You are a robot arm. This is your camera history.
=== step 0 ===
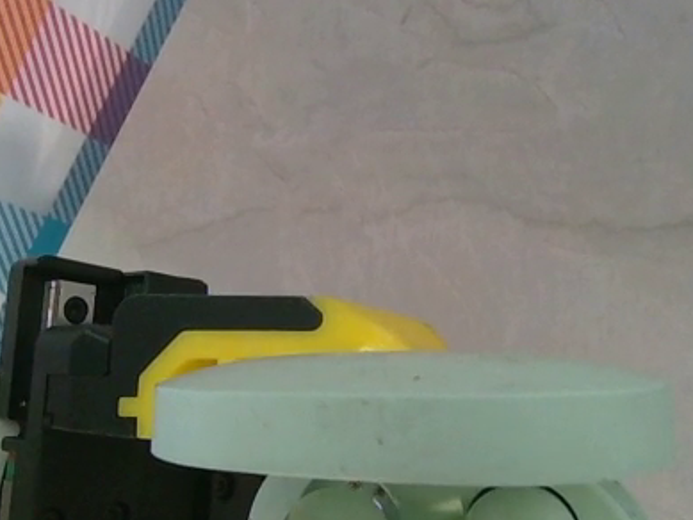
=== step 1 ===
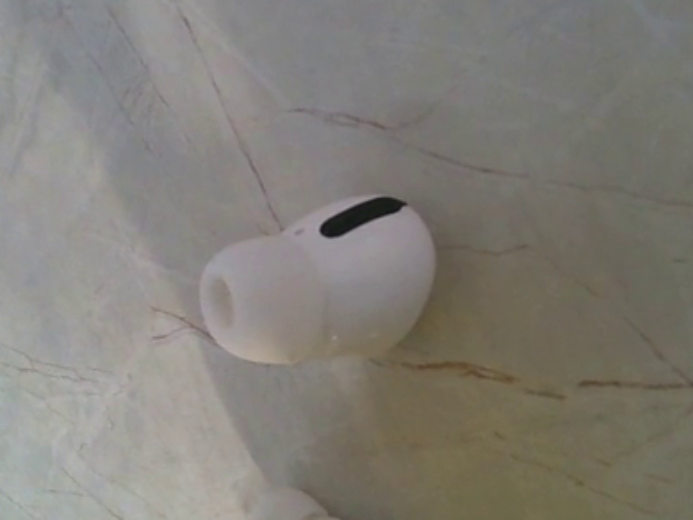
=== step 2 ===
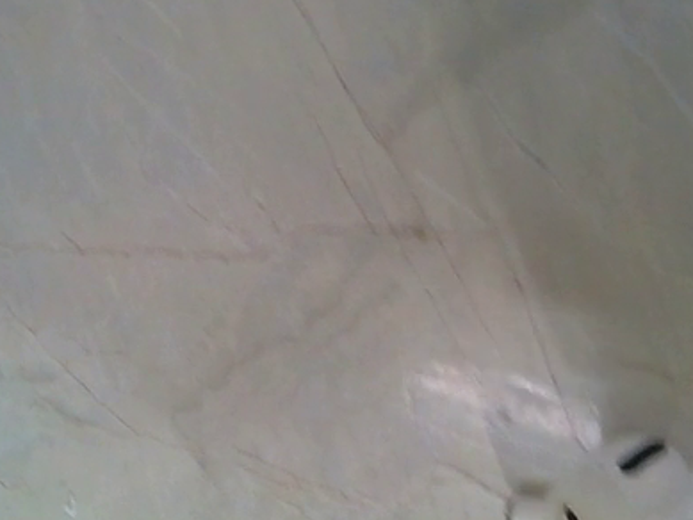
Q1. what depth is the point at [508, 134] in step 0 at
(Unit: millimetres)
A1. ~434 mm

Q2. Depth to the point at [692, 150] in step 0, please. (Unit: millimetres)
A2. ~378 mm

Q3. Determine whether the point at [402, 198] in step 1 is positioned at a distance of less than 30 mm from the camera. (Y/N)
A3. N

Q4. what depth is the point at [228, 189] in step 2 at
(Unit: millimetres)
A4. ~142 mm

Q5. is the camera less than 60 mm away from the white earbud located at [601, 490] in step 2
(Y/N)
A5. N

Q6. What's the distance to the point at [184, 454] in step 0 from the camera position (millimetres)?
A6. ~72 mm

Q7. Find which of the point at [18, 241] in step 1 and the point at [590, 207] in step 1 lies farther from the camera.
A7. the point at [18, 241] in step 1

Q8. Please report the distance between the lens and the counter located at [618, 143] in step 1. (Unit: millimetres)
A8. ~60 mm

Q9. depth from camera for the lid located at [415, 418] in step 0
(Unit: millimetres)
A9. ~60 mm

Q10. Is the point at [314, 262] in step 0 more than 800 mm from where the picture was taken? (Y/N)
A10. N

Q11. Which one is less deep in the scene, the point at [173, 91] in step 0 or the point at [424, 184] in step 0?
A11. the point at [424, 184] in step 0

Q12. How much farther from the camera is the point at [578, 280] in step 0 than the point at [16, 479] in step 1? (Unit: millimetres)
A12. 249 mm

